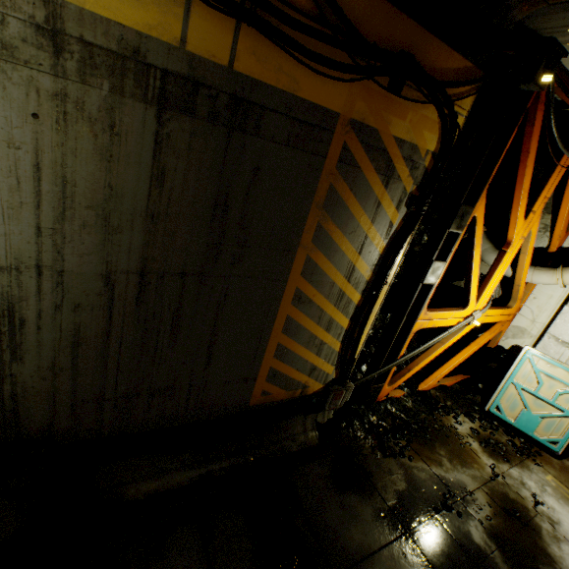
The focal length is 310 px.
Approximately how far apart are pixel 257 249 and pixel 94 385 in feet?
8.17

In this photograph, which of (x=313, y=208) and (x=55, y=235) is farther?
(x=313, y=208)

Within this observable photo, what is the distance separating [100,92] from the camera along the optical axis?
240 cm

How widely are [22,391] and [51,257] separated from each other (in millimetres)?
1577

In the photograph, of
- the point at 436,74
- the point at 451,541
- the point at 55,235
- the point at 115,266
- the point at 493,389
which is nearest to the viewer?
the point at 55,235

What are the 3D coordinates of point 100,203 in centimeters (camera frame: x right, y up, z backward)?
(-167, 73, -277)

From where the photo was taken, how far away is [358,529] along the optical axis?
4.93 metres

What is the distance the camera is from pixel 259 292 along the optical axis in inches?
164

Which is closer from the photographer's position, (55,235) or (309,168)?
(55,235)

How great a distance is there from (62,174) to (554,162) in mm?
8304

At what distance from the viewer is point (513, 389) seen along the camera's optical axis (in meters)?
8.23

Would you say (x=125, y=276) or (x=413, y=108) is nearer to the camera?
(x=125, y=276)

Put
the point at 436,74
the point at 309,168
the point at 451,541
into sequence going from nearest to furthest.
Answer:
the point at 309,168, the point at 436,74, the point at 451,541

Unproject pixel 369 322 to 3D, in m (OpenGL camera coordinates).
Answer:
(1.53, -0.68, -5.74)

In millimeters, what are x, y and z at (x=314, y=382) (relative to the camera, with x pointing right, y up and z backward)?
(544, -1783, -5800)

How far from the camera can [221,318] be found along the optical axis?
160 inches

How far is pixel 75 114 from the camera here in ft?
7.84

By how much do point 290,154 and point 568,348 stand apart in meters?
8.61

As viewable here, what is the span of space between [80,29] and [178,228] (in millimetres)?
1678

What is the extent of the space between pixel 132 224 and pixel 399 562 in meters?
5.79

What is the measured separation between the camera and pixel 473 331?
396 inches

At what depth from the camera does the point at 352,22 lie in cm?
308

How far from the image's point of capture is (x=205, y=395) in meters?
4.60
